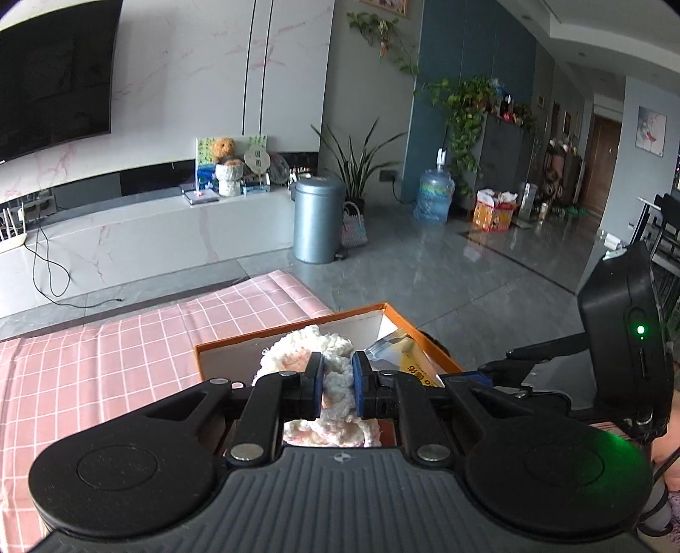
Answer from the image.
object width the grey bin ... 0.23 meters
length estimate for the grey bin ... 0.43 meters
